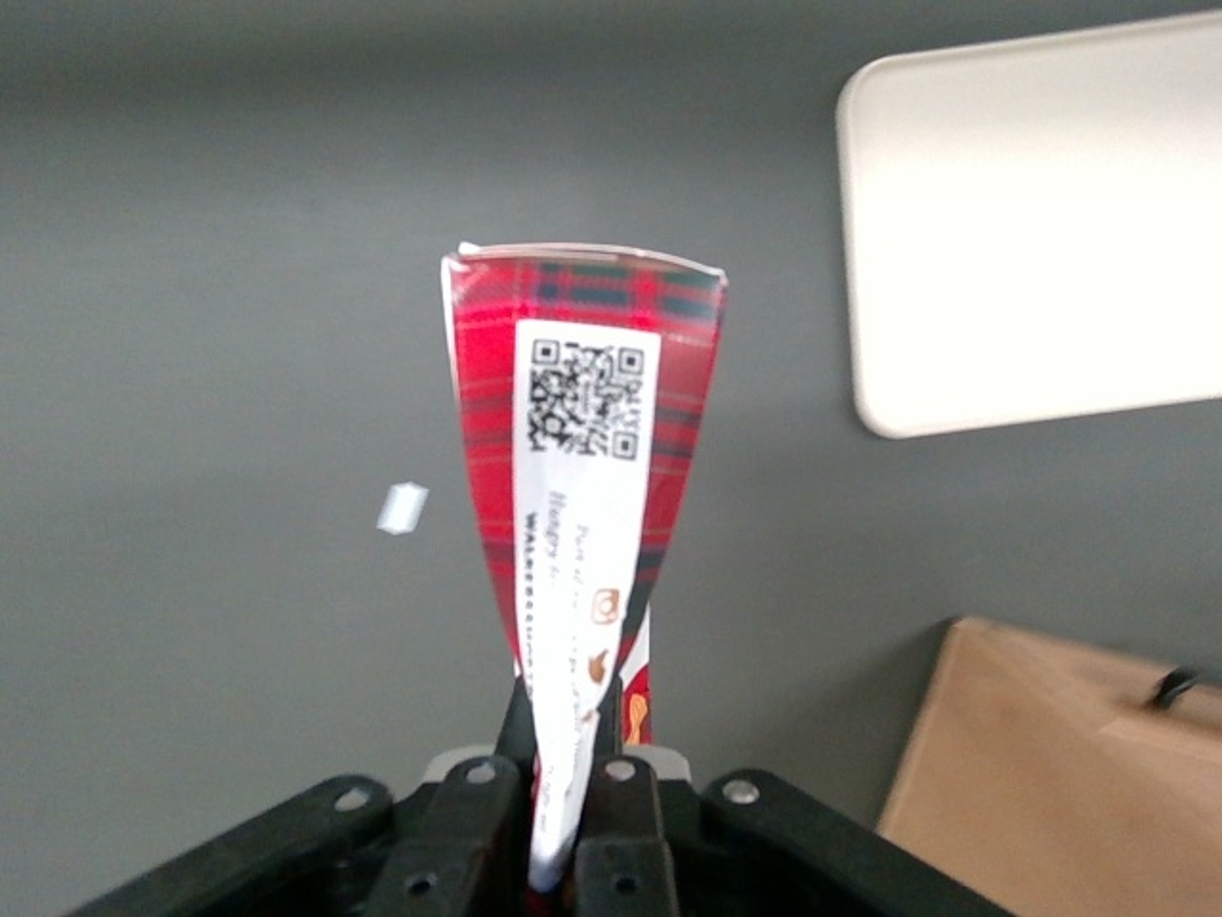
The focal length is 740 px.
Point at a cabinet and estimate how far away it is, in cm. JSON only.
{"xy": [1041, 767], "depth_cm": 42.9}
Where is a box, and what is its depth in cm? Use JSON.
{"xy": [583, 497], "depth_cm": 10.3}
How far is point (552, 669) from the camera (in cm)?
10.5
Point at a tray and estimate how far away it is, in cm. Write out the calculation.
Position in the image: (1032, 230)
Endpoints: (1016, 40), (1064, 417)
Apparent size = √((1064 - 1016)² + (417 - 40)²) = 380 px
Physical size ≈ 27.1 cm
Distance = focal length × physical size / apparent size = 740 × 27.1 / 380 = 52.8 cm
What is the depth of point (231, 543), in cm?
57.1
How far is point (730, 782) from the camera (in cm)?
11.0
